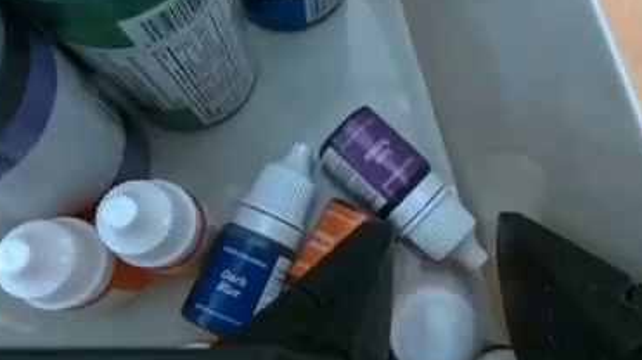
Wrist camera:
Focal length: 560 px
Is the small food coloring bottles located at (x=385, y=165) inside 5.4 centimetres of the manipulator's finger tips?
yes
